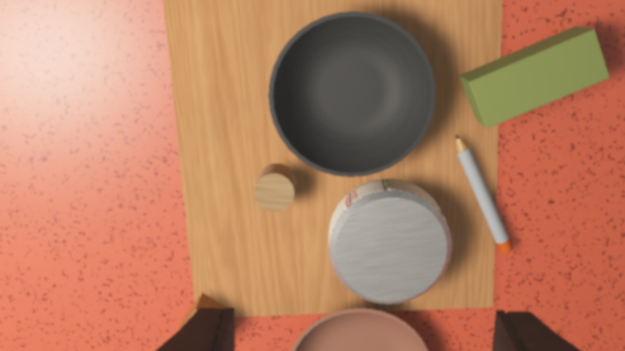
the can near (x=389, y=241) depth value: 439 mm.
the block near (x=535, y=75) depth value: 406 mm.
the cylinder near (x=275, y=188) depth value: 438 mm.
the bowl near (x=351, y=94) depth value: 442 mm.
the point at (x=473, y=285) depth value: 485 mm.
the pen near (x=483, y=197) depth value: 455 mm.
